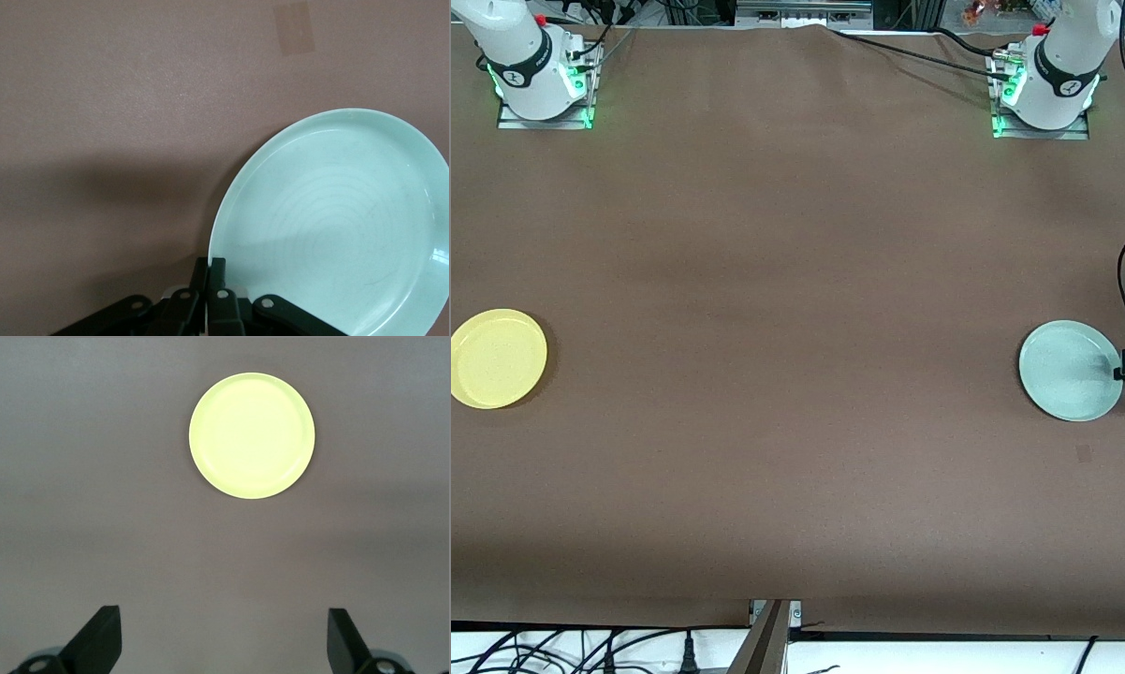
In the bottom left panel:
Which direction along each gripper axis, and how far, to get the fingertips on the yellow plate at <253, 435>, in cm? Round it. Spell it out.
Right by two centimetres, then up by ten centimetres, then forward by thirty-eight centimetres
